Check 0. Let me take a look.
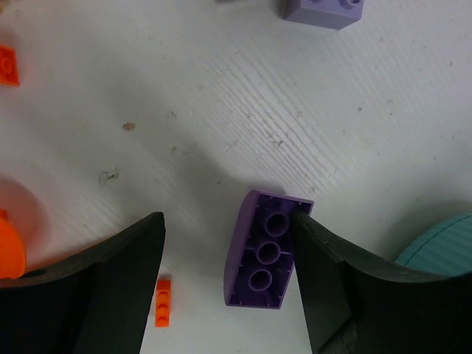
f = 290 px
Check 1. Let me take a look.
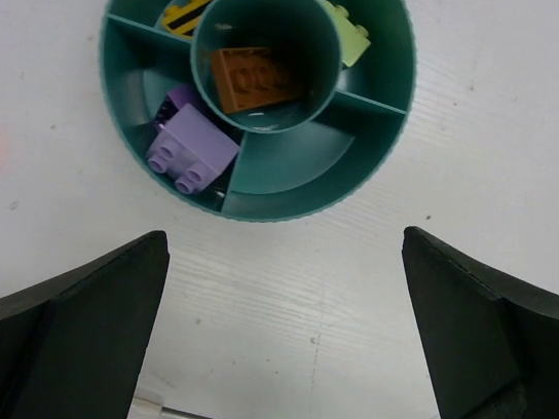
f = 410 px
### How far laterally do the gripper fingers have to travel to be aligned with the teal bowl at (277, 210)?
For the teal bowl at (277, 210): 0.6 cm to the left.

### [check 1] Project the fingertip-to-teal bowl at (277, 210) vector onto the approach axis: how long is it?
4.5 cm ahead.

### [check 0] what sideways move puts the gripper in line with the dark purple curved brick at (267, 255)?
Around 2.1 cm to the right.

